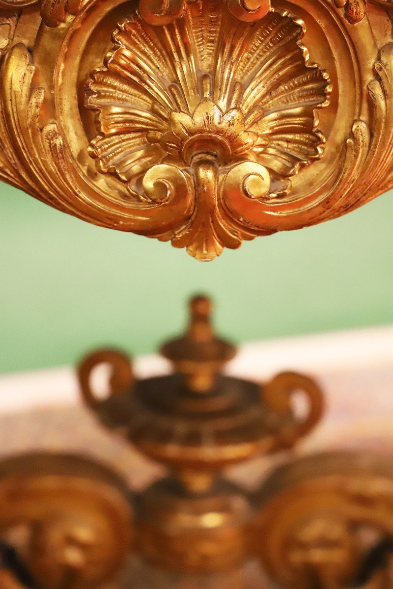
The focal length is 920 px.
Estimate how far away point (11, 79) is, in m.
0.539
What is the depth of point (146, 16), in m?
0.529
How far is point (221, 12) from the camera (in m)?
0.545
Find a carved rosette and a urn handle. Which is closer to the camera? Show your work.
Carved rosette: at (207, 115), depth ≈ 55.1 cm
Urn handle: at (284, 400), depth ≈ 69.4 cm
Comparison: 55.1 < 69.4
Closer: carved rosette
